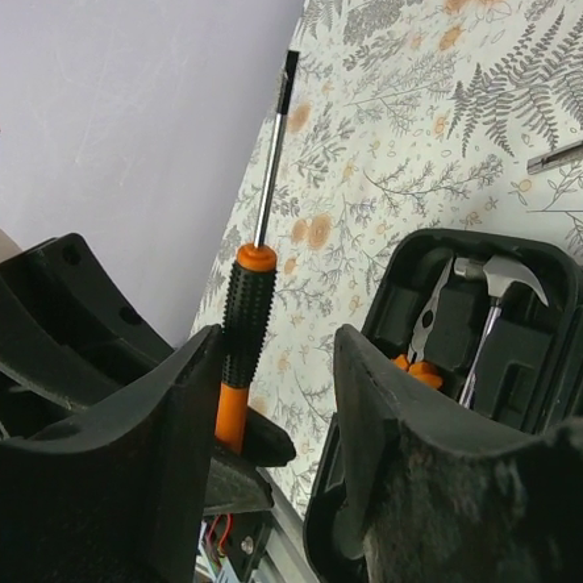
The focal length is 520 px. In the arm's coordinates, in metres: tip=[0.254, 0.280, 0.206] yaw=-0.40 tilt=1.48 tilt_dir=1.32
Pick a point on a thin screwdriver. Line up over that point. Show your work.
Thin screwdriver: at (244, 323)
Going straight down, the gripper lands at: (277, 337)
Offset right in the image ≈ 0.002 m
Offset up in the image ≈ 0.001 m
Image right, in the arm's axes = (cos(yaw), sin(yaw)) = (cos(-0.40), sin(-0.40)) = (0.921, -0.389)
Image up, in the arm's axes = (-sin(yaw), cos(yaw)) = (0.389, 0.921)
Move = offset right × image right + offset up × image up = 0.002 × (0.921, -0.389) + 0.001 × (0.389, 0.921) = (0.002, 0.000) m
New position = tip + move = (0.254, 0.280) + (0.002, 0.000) = (0.256, 0.280) m
Distance to move = √(0.002² + 0.000²) = 0.002 m
Lined up already (within 0.02 m)? 0.002 < 0.02, so yes
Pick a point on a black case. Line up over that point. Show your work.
Black case: at (559, 359)
Going straight down, the gripper lands at: (277, 337)
Offset right in the image ≈ -0.009 m, after correcting for the viewing angle (in raw pixels, the point is right of the landing spot)
Offset up in the image ≈ 0.029 m, after correcting for the viewing angle (in raw pixels, the point is below the landing spot)
Image right, in the arm's axes = (cos(yaw), sin(yaw)) = (cos(-0.40), sin(-0.40)) = (0.921, -0.389)
Image up, in the arm's axes = (-sin(yaw), cos(yaw)) = (0.389, 0.921)
Move = offset right × image right + offset up × image up = -0.009 × (0.921, -0.389) + 0.029 × (0.389, 0.921) = (0.003, 0.030) m
New position = tip + move = (0.254, 0.280) + (0.003, 0.030) = (0.257, 0.310) m
Distance to move = √(0.003² + 0.030²) = 0.030 m
Lined up already (within 0.02 m)? 0.030 ≥ 0.02, so no
